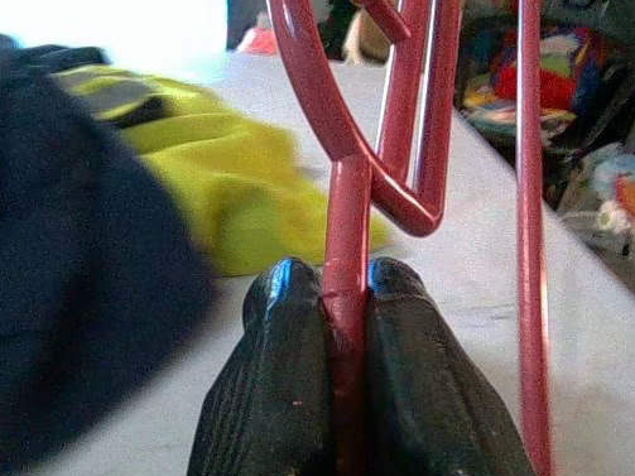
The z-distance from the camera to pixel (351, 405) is 7.3 cm.
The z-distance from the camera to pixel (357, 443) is 7.1 cm.
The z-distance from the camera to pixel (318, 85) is 9.5 cm.
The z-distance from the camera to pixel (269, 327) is 7.2 cm.
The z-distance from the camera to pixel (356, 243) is 8.9 cm.
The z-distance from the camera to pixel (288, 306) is 7.7 cm.
